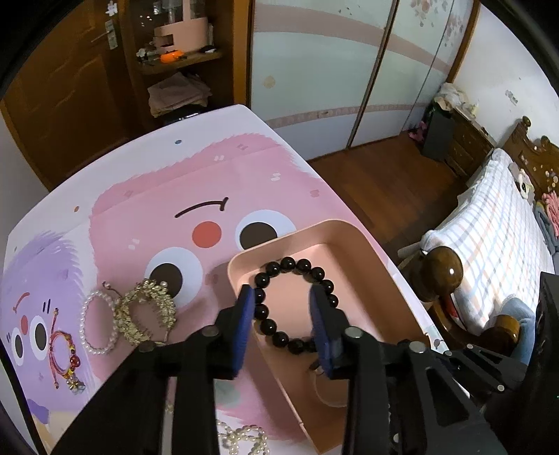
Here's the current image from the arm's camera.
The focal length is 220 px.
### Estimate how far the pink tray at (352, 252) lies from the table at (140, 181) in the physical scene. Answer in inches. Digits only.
11.9

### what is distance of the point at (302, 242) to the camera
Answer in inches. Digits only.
8.3

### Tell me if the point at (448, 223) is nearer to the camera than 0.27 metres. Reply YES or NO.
NO

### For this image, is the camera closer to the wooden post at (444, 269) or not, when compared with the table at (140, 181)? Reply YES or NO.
NO

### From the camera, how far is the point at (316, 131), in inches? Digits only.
42.3

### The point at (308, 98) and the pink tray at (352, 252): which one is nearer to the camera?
pink tray at (352, 252)

